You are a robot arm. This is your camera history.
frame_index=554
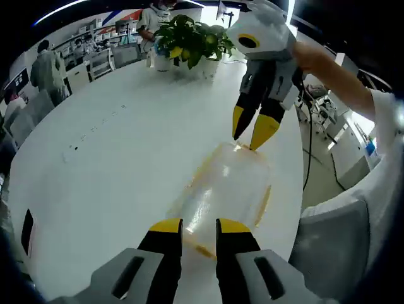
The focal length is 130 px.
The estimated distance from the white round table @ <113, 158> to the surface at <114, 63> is 265.0 cm.
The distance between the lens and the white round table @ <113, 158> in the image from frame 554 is 26.5 cm.
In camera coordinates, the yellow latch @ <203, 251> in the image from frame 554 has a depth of 17.7 cm.
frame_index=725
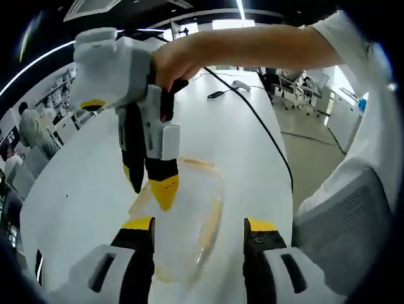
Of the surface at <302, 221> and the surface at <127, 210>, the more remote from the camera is the surface at <127, 210>.
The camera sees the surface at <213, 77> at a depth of 107.9 cm.
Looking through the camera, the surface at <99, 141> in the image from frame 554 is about 29.0 cm away.
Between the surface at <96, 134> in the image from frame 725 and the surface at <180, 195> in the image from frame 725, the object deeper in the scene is the surface at <96, 134> in the image from frame 725.
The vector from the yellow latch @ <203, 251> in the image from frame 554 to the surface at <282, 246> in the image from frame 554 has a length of 16.0 cm.
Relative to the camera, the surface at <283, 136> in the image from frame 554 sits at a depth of 38.2 cm.
